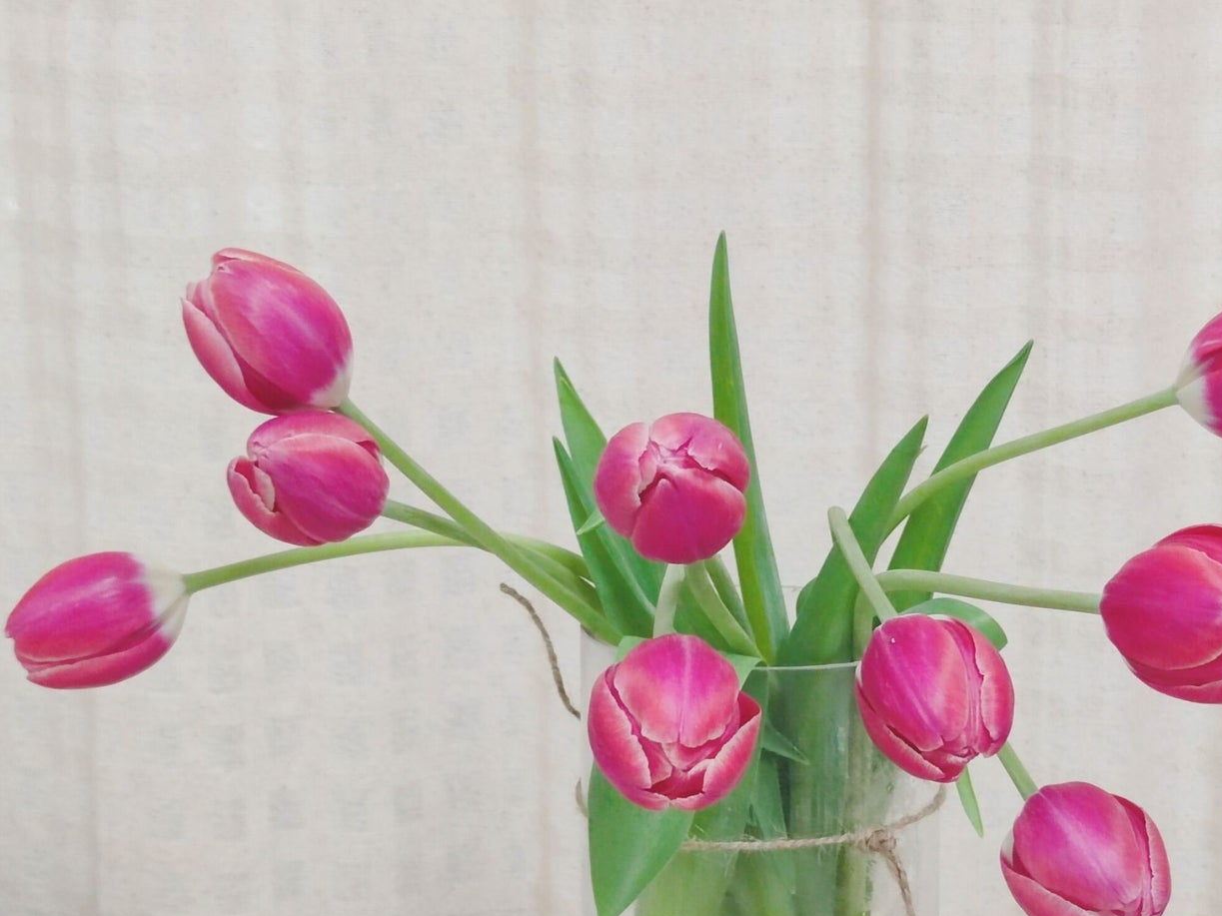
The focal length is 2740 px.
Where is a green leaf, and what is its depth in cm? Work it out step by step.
Position in the image: (742, 428)
Endpoints: (719, 237), (771, 655)
Size in pixels = √((771 − 719)² + (655 − 237)²) = 421 px
Real size ≈ 12.4 cm
Depth = focal length × real size / size in pixels = 2740 × 12.4 / 421 = 80.7 cm
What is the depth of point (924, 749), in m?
0.688
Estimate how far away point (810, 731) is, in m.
0.792
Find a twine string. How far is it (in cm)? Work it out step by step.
Position in the image: (843, 839)
Endpoints: (502, 587), (912, 904)
Size in pixels = √((912 − 502)² + (904 − 587)²) = 518 px
Real size ≈ 15.1 cm
Depth = focal length × real size / size in pixels = 2740 × 15.1 / 518 = 79.9 cm
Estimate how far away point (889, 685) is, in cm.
69.3
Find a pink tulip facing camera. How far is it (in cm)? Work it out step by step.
Position in the image: (671, 725)
Endpoints: (642, 642), (700, 807)
Size in pixels = √((700 − 642)² + (807 − 642)²) = 175 px
Real size ≈ 4.3 cm
Depth = focal length × real size / size in pixels = 2740 × 4.3 / 175 = 67.3 cm
